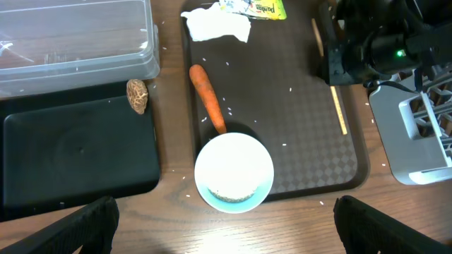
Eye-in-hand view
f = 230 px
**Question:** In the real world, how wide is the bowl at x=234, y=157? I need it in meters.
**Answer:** roughly 0.120 meters

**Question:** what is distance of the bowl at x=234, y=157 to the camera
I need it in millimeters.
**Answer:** Roughly 379 millimeters.

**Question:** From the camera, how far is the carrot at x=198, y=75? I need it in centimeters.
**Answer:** I'd say 39.9 centimeters.

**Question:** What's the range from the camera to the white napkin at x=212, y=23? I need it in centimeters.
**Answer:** The camera is 43.4 centimeters from the white napkin at x=212, y=23.

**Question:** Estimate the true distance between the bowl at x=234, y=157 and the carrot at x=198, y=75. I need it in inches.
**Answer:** roughly 6.1 inches

